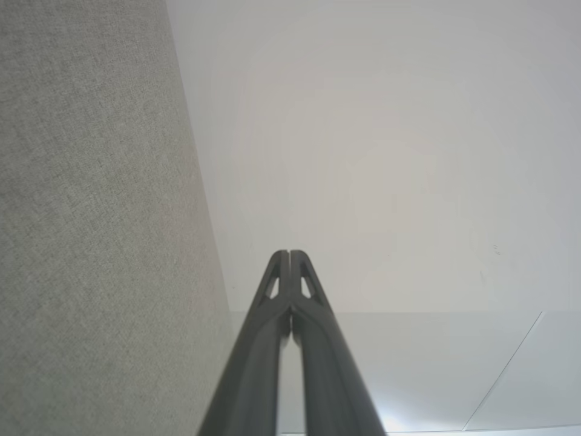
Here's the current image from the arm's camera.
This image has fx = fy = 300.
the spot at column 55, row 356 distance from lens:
15.4 cm
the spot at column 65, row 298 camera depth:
15.9 cm
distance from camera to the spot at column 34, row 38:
13.6 cm
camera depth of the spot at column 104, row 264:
18.9 cm
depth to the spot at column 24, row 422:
13.7 cm
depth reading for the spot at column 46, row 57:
14.3 cm
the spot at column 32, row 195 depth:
13.9 cm
